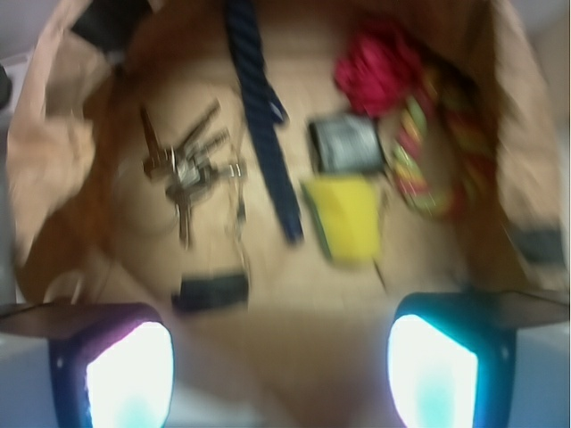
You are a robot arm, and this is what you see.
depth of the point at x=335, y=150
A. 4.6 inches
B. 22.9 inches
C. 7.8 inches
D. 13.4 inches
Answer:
C
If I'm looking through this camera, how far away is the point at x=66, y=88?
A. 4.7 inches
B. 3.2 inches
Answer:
A
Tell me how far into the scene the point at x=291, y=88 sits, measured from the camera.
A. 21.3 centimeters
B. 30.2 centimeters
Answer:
A
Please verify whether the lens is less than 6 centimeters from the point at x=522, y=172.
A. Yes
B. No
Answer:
B
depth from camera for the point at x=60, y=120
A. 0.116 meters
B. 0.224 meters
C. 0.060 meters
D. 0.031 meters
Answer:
A
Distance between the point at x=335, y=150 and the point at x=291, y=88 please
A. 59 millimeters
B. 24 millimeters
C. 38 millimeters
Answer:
A
